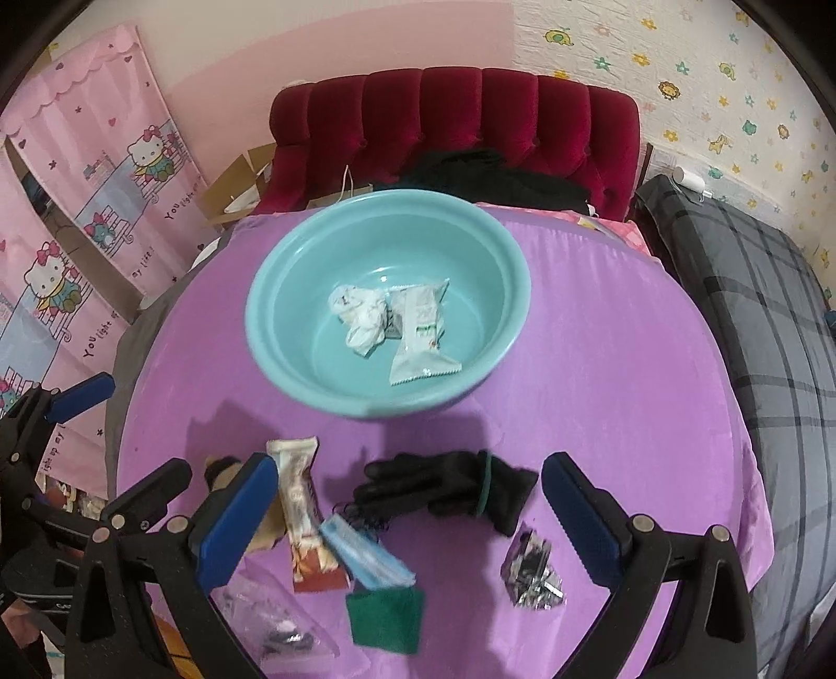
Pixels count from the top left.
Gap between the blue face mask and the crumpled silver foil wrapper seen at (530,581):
7.6 centimeters
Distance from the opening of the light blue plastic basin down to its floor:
9.5 centimeters
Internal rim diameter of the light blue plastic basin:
25.3 centimeters
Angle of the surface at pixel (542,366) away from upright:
90 degrees
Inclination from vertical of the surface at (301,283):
21 degrees
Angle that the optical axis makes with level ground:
58 degrees
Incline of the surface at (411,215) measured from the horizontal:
59 degrees
